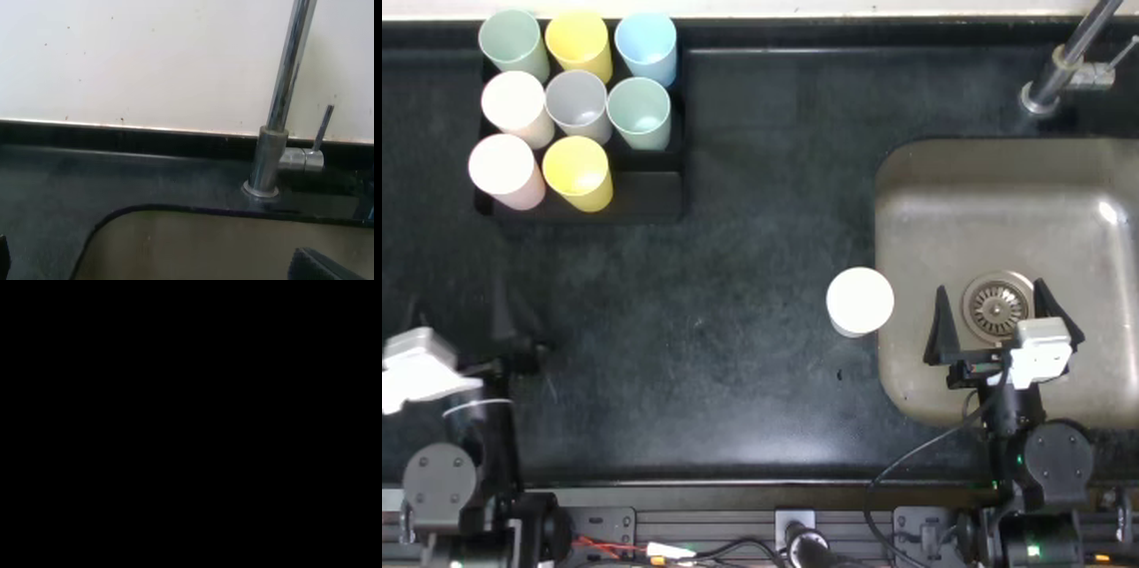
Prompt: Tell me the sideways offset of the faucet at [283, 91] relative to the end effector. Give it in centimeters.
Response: 15.7 right

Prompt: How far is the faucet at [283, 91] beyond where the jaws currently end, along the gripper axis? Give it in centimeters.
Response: 27.7

